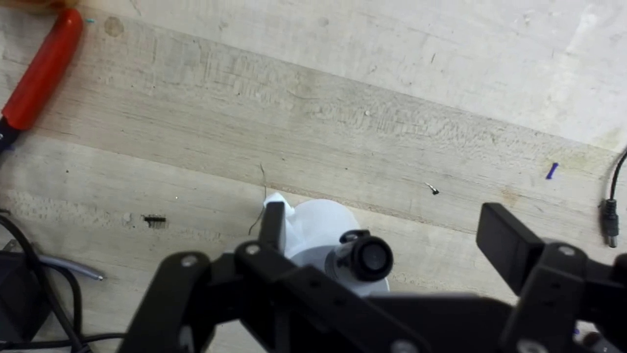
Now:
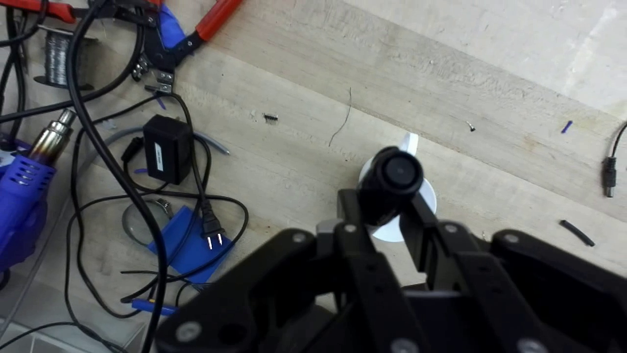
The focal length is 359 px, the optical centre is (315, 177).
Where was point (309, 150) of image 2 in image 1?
[220, 253]
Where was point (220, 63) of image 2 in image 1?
[60, 155]
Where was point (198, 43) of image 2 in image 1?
[14, 134]
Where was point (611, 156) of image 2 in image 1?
[610, 198]
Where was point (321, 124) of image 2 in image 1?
[230, 217]
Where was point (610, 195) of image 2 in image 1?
[614, 245]
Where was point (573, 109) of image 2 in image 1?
[557, 147]
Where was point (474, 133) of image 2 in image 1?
[438, 196]
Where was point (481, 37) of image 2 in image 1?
[428, 72]
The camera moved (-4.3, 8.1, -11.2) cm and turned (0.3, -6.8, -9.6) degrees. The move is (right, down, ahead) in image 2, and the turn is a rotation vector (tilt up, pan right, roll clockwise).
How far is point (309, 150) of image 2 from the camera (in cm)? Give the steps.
Match in image 1: (220, 253)
Lens distortion: small
With the camera's turn undone = (220, 253) rotated by (-0.3, 6.8, 9.6) degrees = (253, 240)
Shift in y = 240 - 150 = 90 px
Pixels from centre = 240 - 177 = 63 px
Depth = (focal length * move down - pixels from centre * move ahead) / shift = (359 * 8.1 - 63 * (-11.2)) / 90 = (2907.9 - (-705.6)) / 90 = 3613.5 / 90 = 40.1 cm
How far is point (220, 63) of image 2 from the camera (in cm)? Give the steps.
Match in image 1: (60, 155)
Lens distortion: small
With the camera's turn undone = (60, 155) rotated by (-0.3, 6.8, 9.6) degrees = (126, 123)
Shift in x = 126 - 220 = -94 px
Pixels from centre = 126 - 315 = -189 px
Depth = (focal length * move right - pixels from centre * move ahead) / shift = (359 * (-4.3) - (-189) * (-11.2)) / (-94) = (-1543.7 - 2116.8) / (-94) = -3660.5 / (-94) = 38.9 cm
